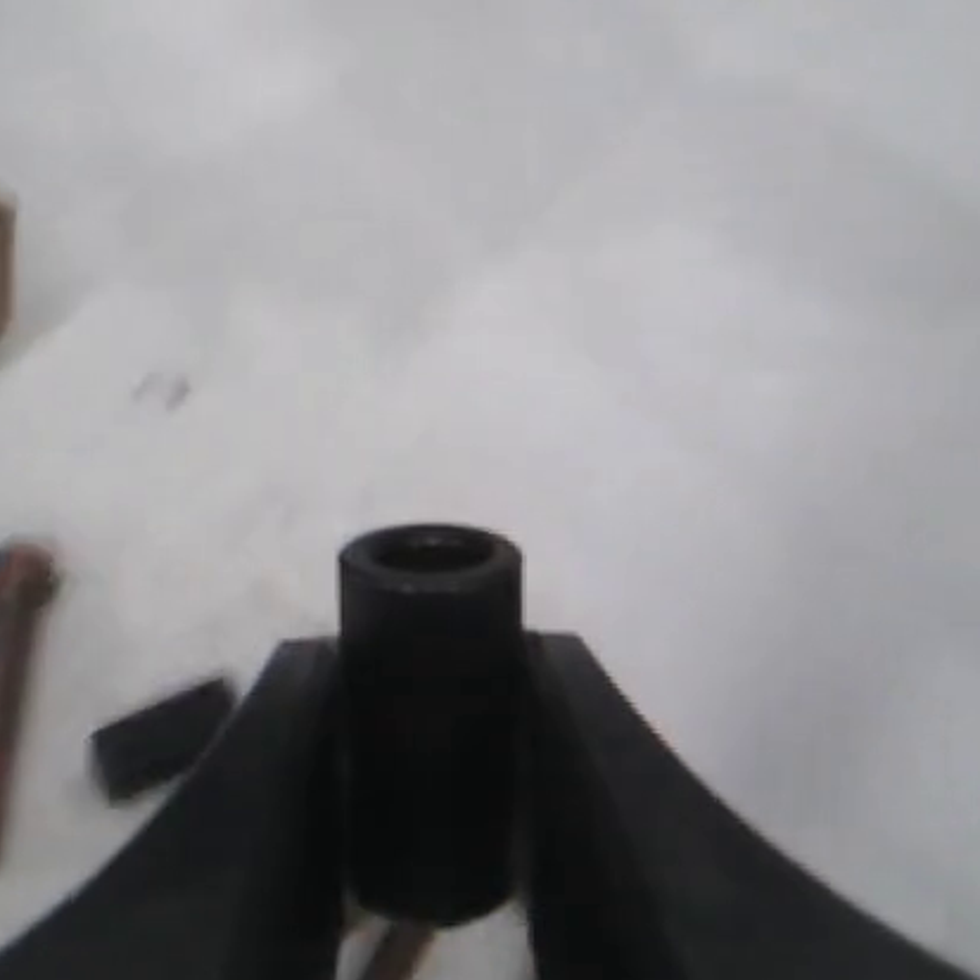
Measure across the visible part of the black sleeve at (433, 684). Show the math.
Physical size ≈ 3.8 cm
Opposite edges: (433, 525), (433, 926)
Apparent size = 926 − 525 = 401 px
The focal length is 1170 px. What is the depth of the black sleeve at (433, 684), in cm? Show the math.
Distance = focal length × physical size ÷ apparent size = 1170 × 3.8 ÷ 401 = 11.1 cm
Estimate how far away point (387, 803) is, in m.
0.109
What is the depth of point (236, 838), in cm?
8.0
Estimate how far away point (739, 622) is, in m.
0.389
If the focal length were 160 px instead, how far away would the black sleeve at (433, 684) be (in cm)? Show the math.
Distance = focal length × physical size ÷ apparent size = 160 × 3.8 ÷ 401 = 1.5 cm
